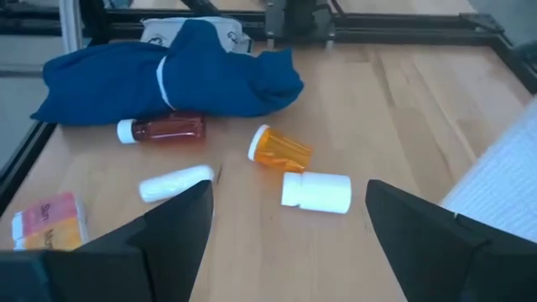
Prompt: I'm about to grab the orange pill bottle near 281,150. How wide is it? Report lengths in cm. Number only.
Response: 4.0

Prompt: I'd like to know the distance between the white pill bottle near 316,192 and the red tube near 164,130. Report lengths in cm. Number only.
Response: 20.1

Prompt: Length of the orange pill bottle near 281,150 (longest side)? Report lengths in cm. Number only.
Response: 7.2

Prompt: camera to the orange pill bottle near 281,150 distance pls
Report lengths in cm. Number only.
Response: 32.2

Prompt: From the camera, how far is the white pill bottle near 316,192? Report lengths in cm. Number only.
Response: 28.6

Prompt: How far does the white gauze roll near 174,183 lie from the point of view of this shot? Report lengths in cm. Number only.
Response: 29.6

